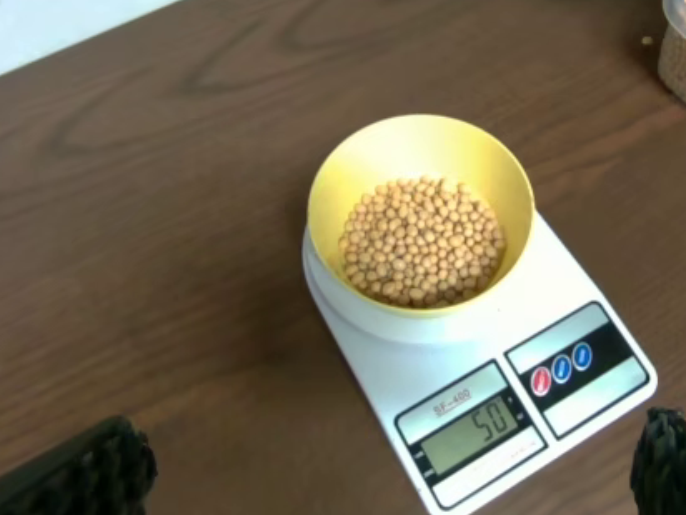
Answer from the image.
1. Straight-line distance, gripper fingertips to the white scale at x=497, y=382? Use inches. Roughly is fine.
I estimate 9 inches.
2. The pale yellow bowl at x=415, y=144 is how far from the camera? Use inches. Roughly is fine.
It's 13 inches away.
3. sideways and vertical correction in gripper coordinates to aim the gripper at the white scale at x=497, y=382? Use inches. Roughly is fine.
Move the gripper 2 inches to the right and 5 inches down.
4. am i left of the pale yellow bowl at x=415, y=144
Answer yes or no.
yes
